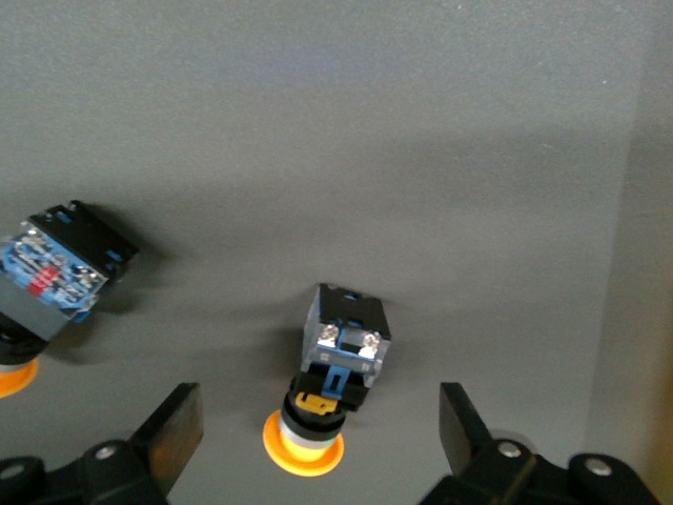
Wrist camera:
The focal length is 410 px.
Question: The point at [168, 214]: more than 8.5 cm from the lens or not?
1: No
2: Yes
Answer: 2: Yes

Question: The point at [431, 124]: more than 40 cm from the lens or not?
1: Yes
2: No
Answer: 2: No

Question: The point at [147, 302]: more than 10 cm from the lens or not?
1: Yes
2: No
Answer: 1: Yes

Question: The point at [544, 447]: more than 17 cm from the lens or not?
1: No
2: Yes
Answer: 2: Yes

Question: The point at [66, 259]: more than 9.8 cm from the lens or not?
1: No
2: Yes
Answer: 2: Yes

